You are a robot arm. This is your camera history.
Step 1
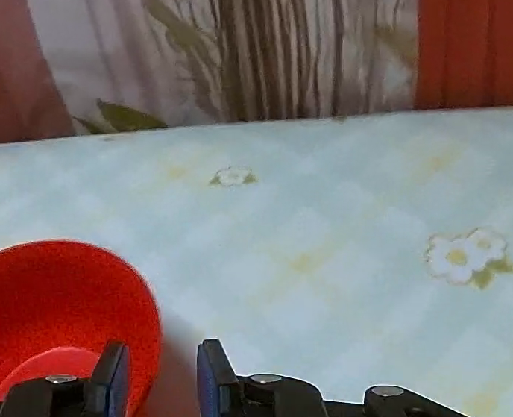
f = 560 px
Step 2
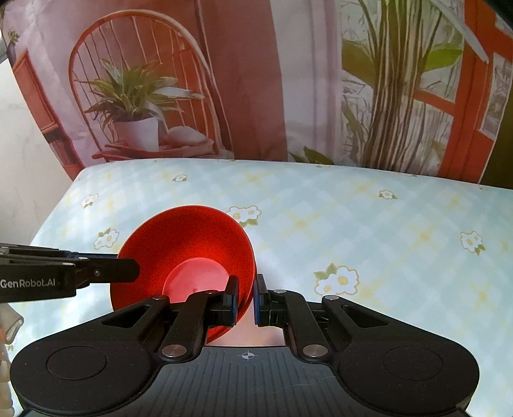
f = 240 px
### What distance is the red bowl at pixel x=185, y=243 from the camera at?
about 19.9 cm

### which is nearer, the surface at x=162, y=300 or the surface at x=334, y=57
the surface at x=162, y=300

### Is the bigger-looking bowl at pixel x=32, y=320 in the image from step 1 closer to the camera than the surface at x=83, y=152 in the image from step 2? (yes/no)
yes

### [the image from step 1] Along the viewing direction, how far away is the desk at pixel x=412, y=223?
about 28.4 cm

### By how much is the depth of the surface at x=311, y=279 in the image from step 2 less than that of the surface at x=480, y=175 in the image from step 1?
7.8 cm

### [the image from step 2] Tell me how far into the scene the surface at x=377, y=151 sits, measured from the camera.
about 35.6 cm

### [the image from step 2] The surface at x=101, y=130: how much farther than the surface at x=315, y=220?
about 23.9 cm

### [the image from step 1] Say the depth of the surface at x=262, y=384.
about 9.8 cm

